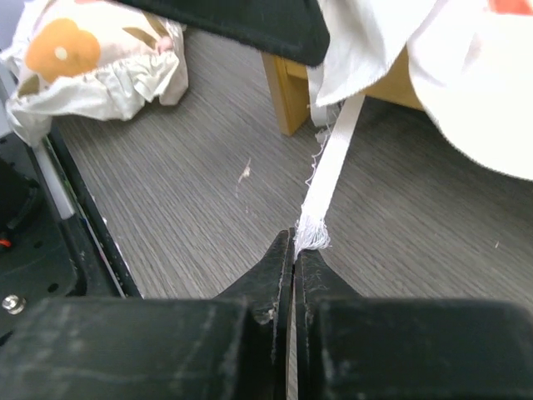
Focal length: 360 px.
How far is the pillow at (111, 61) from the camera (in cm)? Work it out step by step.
True span ~ 14.1 cm
Opposite edges: (16, 75), (183, 51)
Span in pixels = sqrt((183 - 16)**2 + (75 - 51)**2) = 169 px
Depth = focal length * true span / span in pixels = 360 * 14.1 / 169 = 30.0 cm
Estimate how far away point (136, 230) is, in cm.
24.3
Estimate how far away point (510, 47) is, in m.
0.151
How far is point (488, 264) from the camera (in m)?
0.195
